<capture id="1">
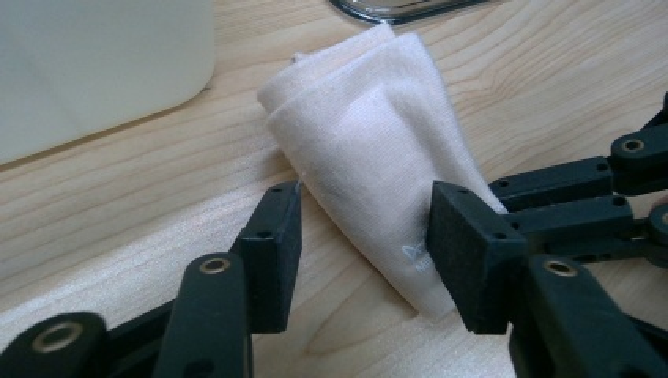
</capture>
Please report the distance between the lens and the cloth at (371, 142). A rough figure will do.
Roughly 4 inches from the viewpoint.
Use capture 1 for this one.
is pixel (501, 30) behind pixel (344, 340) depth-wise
Yep.
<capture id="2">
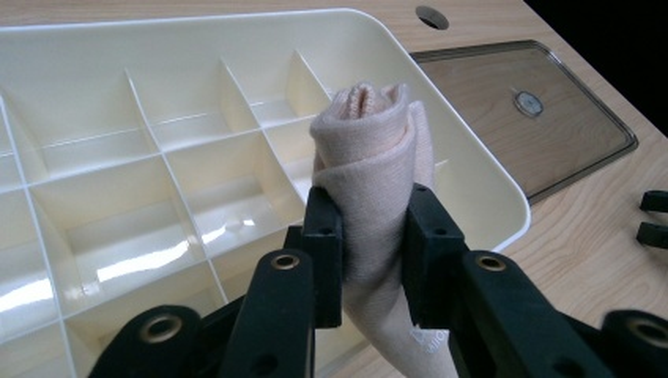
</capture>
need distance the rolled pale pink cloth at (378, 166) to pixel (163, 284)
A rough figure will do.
Straight line: 5 inches.
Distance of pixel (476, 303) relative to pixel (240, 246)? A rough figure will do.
Straight line: 5 inches.
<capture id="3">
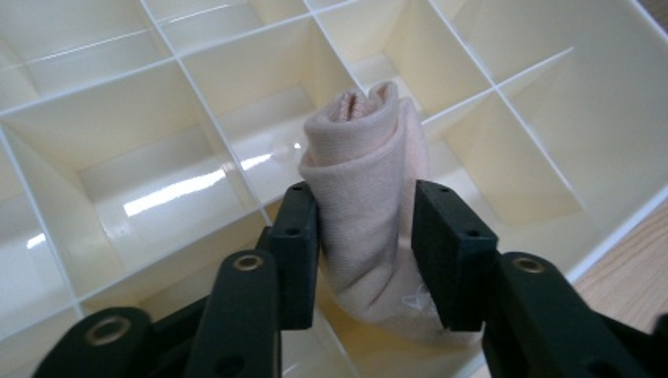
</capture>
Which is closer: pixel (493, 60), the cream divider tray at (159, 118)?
The cream divider tray at (159, 118) is in front.
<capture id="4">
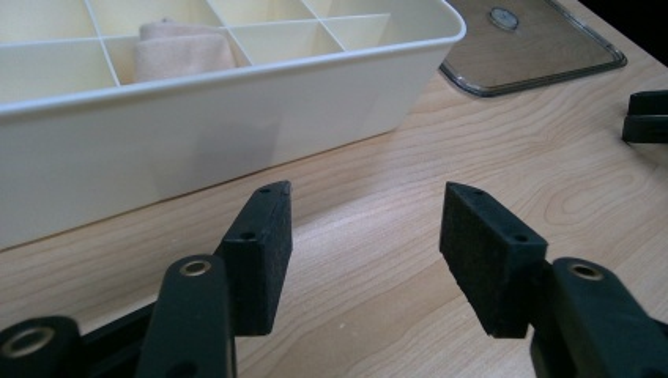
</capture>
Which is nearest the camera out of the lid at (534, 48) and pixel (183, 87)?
Should be pixel (183, 87).
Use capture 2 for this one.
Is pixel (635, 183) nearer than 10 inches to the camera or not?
Nope.
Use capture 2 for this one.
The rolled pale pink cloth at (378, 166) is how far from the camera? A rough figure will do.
Close to 3 inches.
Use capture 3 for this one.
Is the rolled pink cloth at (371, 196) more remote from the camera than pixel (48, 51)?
Nope.
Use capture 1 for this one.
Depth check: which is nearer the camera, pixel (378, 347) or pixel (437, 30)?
Pixel (378, 347) is closer to the camera.
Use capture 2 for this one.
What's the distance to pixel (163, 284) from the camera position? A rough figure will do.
Somewhere near 6 inches.
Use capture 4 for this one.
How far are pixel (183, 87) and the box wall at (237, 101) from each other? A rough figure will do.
Estimated: 1 inch.
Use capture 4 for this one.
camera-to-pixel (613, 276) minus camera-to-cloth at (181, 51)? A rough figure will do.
-3 inches.
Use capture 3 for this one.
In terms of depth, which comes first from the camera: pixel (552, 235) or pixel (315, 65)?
Closer: pixel (552, 235)
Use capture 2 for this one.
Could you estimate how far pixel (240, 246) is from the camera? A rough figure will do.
I'd estimate 6 inches.
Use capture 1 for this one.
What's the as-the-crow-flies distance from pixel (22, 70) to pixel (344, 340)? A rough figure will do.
Close to 4 inches.
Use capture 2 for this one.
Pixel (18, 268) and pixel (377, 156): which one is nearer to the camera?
Pixel (377, 156) is nearer.
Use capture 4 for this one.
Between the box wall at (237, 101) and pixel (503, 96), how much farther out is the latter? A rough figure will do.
Looks like 7 inches.
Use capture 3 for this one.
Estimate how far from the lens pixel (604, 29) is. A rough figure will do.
Pixel (604, 29) sits about 6 inches away.
